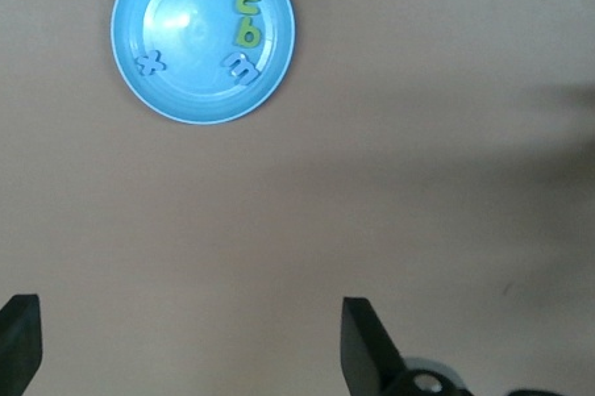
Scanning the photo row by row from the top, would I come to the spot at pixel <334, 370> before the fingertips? no
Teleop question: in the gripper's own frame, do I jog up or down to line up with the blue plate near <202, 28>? up
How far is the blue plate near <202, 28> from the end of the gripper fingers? 44.4 cm
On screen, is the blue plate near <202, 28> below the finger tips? no
